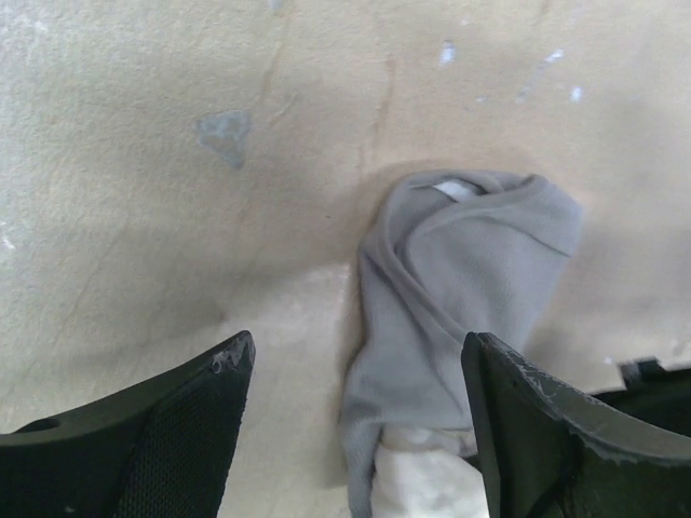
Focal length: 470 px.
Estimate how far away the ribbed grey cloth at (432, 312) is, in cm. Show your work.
Actual size ≈ 14.1 cm
Edges: (348, 465), (509, 173)
Size in the image = √((509 − 348)² + (465 − 173)²) = 333 px
Depth = focal length × actual size / size in the image = 470 × 14.1 / 333 = 19.9 cm
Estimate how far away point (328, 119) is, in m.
0.155
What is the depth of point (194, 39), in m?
0.129
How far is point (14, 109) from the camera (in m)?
0.115
